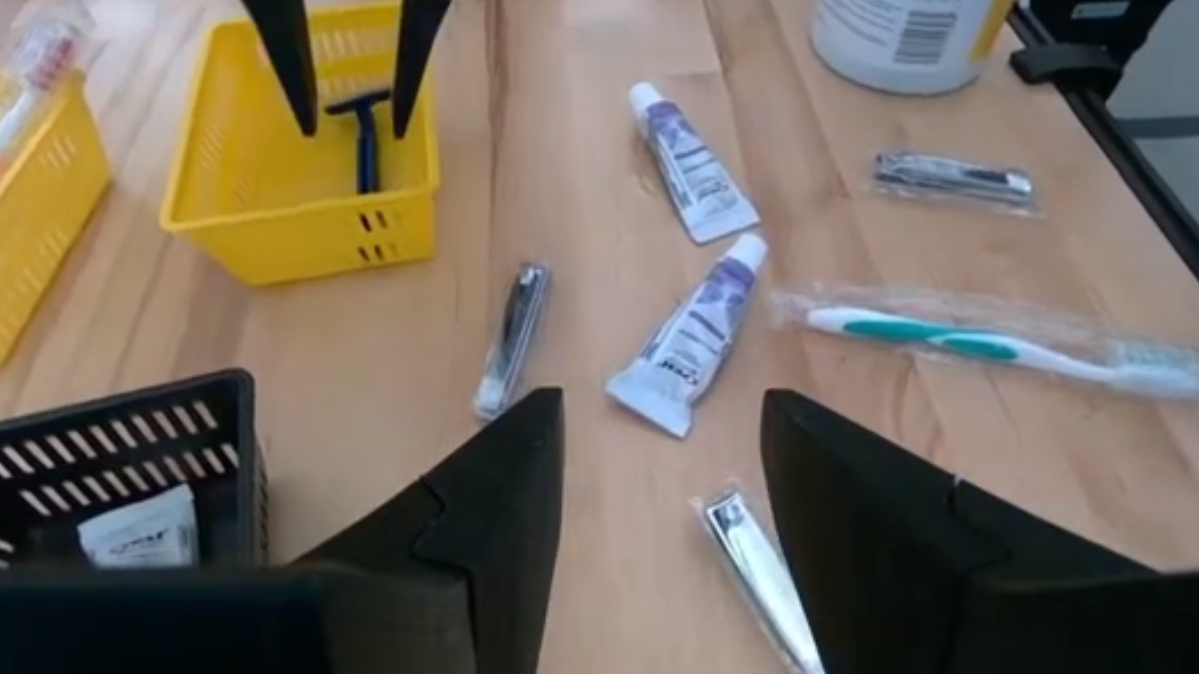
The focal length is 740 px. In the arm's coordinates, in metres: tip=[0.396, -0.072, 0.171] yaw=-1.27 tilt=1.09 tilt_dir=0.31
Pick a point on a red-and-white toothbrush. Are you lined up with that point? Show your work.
Red-and-white toothbrush: at (49, 62)
Going straight down, the gripper lands: below the image
Offset right in the image: about -0.268 m
Offset up in the image: about 0.251 m
Image right, in the arm's axes = (cos(yaw), sin(yaw)) = (cos(-1.27), sin(-1.27)) = (0.296, -0.955)
Image up, in the arm's axes = (-sin(yaw), cos(yaw)) = (0.955, 0.296)
Move = offset right * image right + offset up * image up = -0.268 * (0.296, -0.955) + 0.251 * (0.955, 0.296) = (0.160, 0.330) m
Target = tip + move = (0.396, -0.072) + (0.160, 0.330) = (0.556, 0.258) m
Length of the move = sqrt(0.160^2 + 0.330^2) = 0.367 m
Lined up (within 0.02 m)? 0.367 >= 0.02, so no
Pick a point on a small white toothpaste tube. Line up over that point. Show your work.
Small white toothpaste tube: at (663, 382)
Going straight down, the gripper lands: below the image
Offset right in the image: about 0.014 m
Offset up in the image: about 0.118 m
Image right, in the arm's axes = (cos(yaw), sin(yaw)) = (cos(-1.27), sin(-1.27)) = (0.296, -0.955)
Image up, in the arm's axes = (-sin(yaw), cos(yaw)) = (0.955, 0.296)
Move = offset right * image right + offset up * image up = 0.014 * (0.296, -0.955) + 0.118 * (0.955, 0.296) = (0.117, 0.022) m
Target = tip + move = (0.396, -0.072) + (0.117, 0.022) = (0.513, -0.050) m
Length of the move = sqrt(0.117^2 + 0.022^2) = 0.119 m
Lined up before the move (within 0.02 m)? 0.119 >= 0.02, so no
